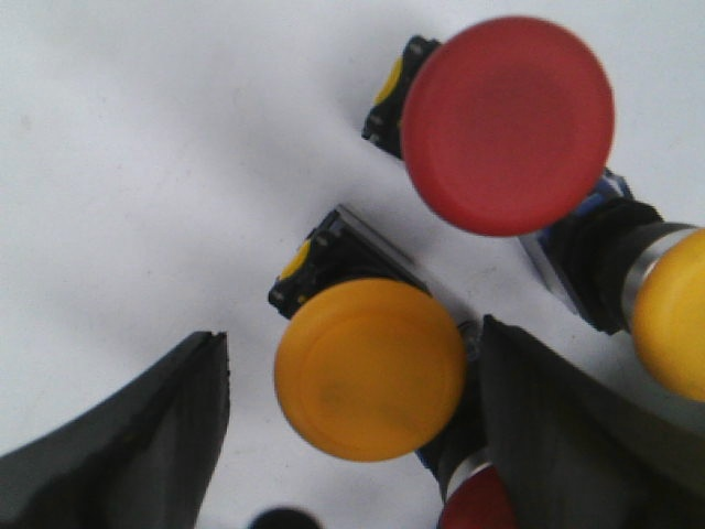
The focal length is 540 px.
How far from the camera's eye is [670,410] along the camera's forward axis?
0.659 ft

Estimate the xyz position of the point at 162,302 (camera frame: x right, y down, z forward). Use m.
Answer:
(-0.063, 0.020, 0.178)

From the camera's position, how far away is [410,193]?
17.5 centimetres

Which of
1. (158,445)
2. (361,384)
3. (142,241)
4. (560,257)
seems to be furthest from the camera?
(142,241)

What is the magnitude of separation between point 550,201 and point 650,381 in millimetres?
134

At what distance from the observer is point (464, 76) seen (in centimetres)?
9.4

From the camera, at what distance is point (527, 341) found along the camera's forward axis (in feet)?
0.361

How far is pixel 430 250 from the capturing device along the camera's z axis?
0.180 metres

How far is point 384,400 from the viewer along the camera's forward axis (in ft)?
0.350

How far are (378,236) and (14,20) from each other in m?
0.122

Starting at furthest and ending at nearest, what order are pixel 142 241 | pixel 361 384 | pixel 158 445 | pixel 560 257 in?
pixel 142 241 > pixel 560 257 > pixel 361 384 > pixel 158 445

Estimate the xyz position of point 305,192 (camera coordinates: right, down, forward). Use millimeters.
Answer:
(-15, -15, 173)

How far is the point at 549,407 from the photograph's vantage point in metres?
0.091

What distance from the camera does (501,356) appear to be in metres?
0.112

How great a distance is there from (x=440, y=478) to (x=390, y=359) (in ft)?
0.176

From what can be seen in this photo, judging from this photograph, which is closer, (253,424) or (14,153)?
(14,153)

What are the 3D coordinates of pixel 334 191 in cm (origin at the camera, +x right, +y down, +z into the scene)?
(-0.6, -1.6, 17.3)

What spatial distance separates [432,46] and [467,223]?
0.048m

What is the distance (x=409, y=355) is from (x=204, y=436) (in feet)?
0.135

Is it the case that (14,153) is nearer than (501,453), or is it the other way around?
(501,453)

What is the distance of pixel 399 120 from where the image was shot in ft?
0.424

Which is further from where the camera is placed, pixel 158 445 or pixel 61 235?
pixel 61 235

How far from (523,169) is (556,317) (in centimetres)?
10.7
